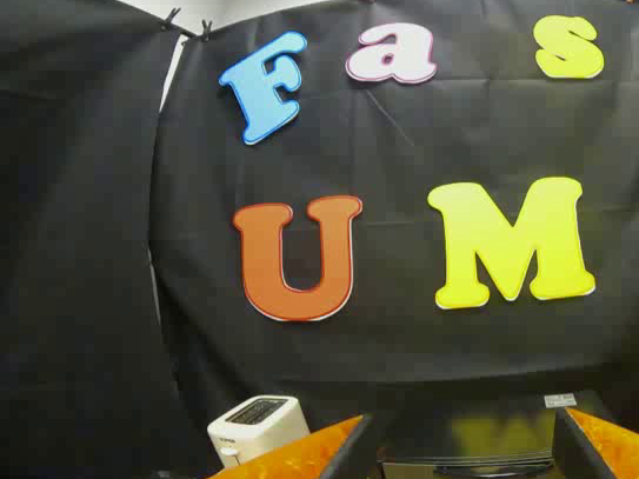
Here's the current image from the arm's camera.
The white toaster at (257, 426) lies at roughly 55 cm from the camera.
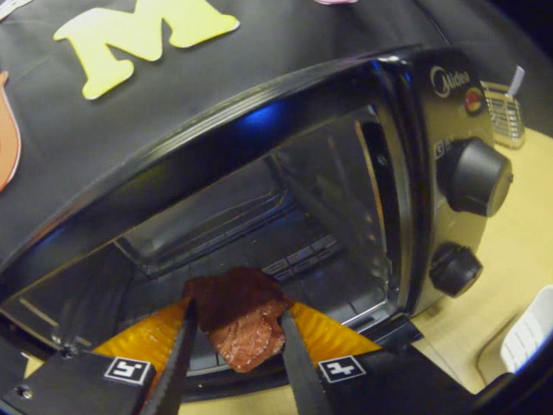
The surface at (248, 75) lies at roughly 39 cm from the camera.
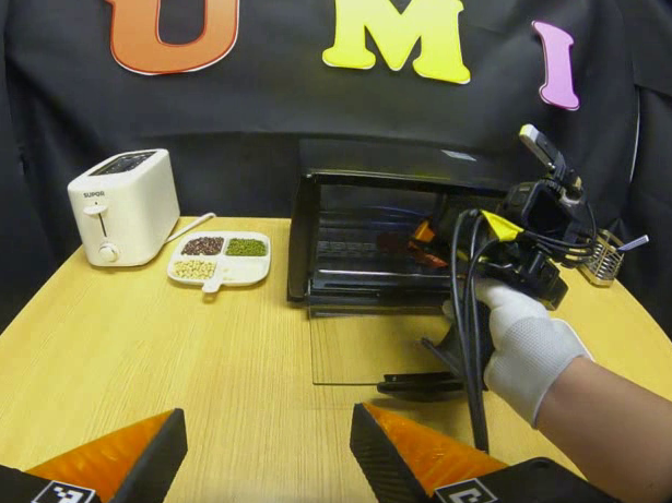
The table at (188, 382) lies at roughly 31 cm from the camera.
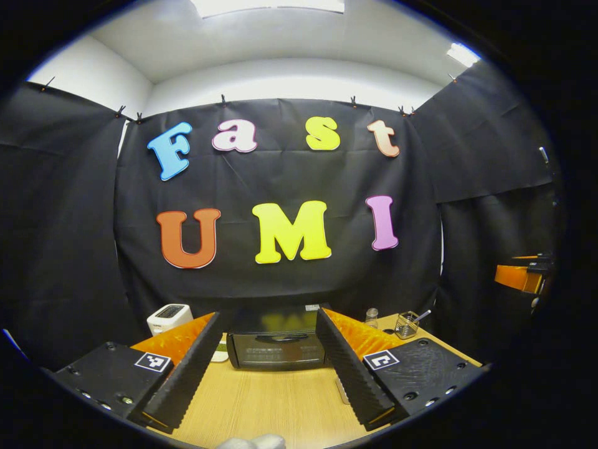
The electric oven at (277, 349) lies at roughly 44 cm from the camera.
